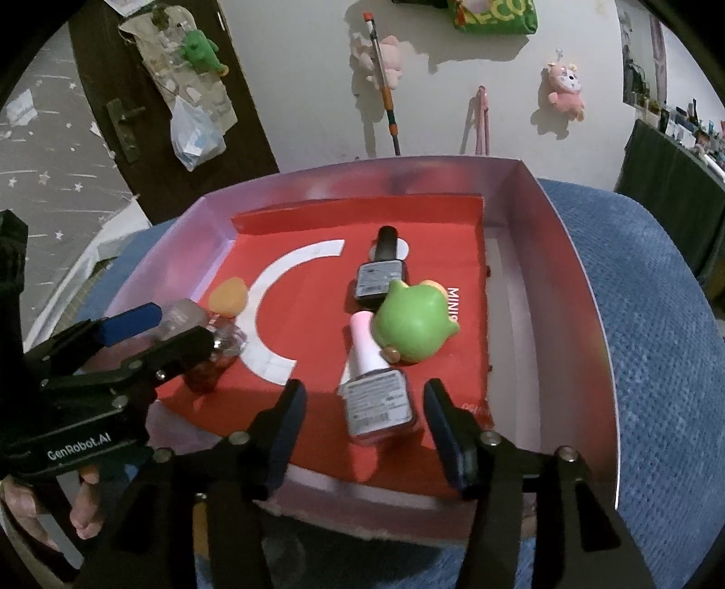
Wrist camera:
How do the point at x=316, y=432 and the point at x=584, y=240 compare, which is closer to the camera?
The point at x=316, y=432.

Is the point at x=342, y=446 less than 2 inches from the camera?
No.

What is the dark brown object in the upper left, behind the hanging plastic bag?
Door

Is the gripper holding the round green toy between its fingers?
No, it isn't

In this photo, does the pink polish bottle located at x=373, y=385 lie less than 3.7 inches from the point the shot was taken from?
No.

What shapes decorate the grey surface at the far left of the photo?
White stars

